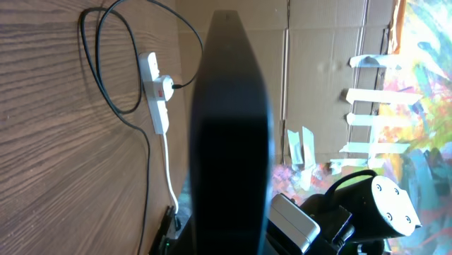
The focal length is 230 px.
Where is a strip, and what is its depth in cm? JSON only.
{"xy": [357, 94], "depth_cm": 101.9}
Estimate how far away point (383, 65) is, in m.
0.978
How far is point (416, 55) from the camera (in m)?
0.968
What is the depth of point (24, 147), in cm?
21.9
